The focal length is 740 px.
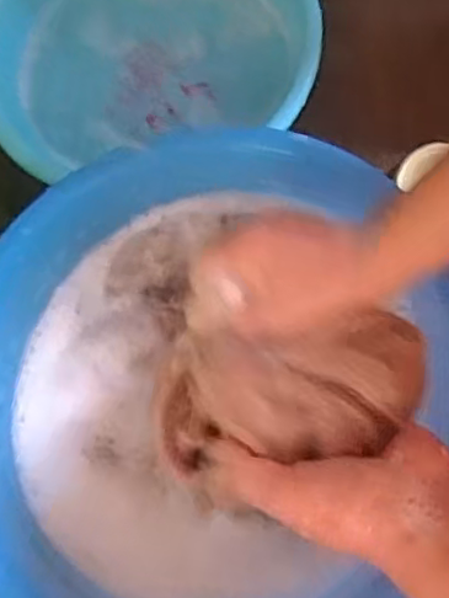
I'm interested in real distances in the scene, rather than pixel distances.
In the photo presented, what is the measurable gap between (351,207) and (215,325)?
26.1 cm

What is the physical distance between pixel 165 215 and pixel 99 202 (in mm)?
59

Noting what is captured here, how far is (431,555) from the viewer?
0.33 meters

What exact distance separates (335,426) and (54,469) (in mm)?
302

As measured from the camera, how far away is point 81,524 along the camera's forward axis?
0.61m

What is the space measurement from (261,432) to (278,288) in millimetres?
74

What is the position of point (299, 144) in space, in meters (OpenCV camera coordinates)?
(0.065, -0.134, 0.629)

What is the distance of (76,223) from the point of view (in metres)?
0.65

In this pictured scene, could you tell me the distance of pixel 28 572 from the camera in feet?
1.81

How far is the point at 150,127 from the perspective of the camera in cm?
77.0

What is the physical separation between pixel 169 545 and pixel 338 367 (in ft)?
0.90

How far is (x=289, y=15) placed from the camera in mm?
761

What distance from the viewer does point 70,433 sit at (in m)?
0.64

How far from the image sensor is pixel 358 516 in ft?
1.17

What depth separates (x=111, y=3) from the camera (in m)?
0.80

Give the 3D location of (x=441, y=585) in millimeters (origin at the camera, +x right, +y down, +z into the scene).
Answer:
(91, 114, 328)

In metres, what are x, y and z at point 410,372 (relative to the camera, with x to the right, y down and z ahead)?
(0.098, 0.037, 0.396)
